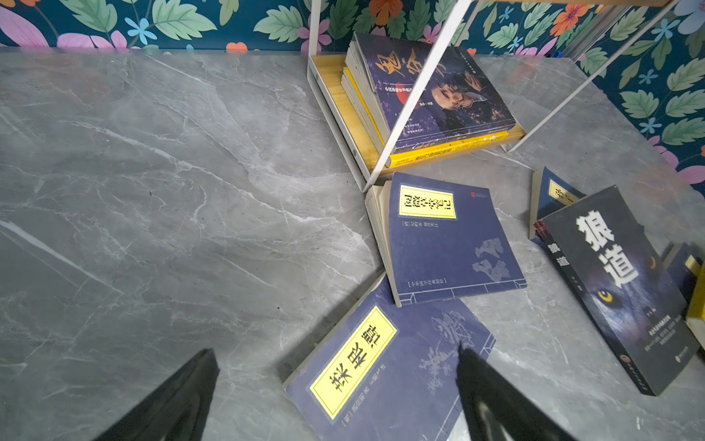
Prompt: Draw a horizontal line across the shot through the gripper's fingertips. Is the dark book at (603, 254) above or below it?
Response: above

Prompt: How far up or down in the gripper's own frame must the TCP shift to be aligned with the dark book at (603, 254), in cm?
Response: 9.2 centimetres down

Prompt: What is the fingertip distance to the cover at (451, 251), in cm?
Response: approximately 23.2 centimetres

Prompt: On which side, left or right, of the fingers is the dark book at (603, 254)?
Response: right

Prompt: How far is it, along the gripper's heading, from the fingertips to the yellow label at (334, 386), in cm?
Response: approximately 6.5 centimetres

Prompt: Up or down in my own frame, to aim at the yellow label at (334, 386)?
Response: down

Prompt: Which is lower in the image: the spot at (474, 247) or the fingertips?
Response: the fingertips

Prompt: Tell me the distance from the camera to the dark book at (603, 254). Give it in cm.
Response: approximately 32.5 centimetres

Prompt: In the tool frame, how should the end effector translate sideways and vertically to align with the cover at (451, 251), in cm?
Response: 13.4 centimetres right and 6.7 centimetres down

